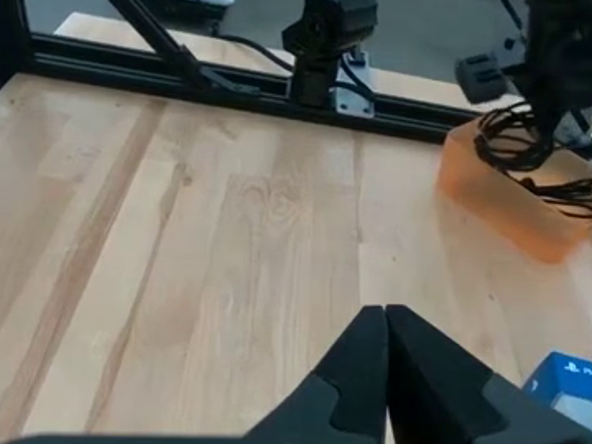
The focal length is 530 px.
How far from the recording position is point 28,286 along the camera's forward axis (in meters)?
0.44

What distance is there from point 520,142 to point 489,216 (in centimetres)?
9.0

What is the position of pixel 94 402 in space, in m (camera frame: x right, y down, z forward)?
(-0.140, 0.126, 0.377)

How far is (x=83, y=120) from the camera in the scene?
611 mm

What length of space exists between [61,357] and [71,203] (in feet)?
0.56

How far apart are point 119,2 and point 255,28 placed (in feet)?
7.30

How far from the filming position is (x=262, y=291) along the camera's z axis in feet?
1.55

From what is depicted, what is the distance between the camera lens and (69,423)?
364 millimetres

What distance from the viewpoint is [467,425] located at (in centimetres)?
5.8

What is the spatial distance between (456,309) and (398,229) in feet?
0.37

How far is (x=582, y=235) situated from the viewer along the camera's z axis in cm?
54.1

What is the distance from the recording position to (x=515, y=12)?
363.1 centimetres

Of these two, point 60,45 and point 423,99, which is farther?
point 423,99

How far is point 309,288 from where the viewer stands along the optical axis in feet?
1.58

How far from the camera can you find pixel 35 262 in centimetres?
45.8

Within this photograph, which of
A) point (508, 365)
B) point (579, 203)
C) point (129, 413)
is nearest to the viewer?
point (129, 413)

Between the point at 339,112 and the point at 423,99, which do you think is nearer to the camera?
the point at 339,112

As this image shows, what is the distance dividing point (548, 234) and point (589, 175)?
106 millimetres

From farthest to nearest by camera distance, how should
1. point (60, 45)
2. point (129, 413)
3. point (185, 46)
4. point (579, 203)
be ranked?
point (60, 45) > point (185, 46) > point (579, 203) > point (129, 413)

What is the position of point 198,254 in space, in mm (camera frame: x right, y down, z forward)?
(-89, 30, 494)

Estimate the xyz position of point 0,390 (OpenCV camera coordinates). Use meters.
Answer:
(-0.202, 0.116, 0.374)

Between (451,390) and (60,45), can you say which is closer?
(451,390)

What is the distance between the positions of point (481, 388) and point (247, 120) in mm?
621
